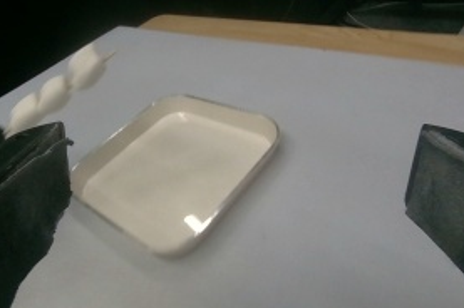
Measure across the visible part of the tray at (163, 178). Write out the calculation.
Physical size ~ 14.4 cm
Edges: (117, 226), (222, 104)
Apparent size = sqrt((222 - 117)**2 + (226 - 104)**2) = 161 px
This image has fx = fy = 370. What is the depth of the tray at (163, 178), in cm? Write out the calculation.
Distance from the camera = focal length * physical size / apparent size = 370 * 14.4 / 161 = 33.1 cm
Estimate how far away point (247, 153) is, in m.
0.310
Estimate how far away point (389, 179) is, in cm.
25.4
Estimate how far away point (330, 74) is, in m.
0.375
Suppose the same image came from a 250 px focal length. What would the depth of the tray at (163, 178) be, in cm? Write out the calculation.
Distance from the camera = focal length * physical size / apparent size = 250 * 14.4 / 161 = 22.4 cm
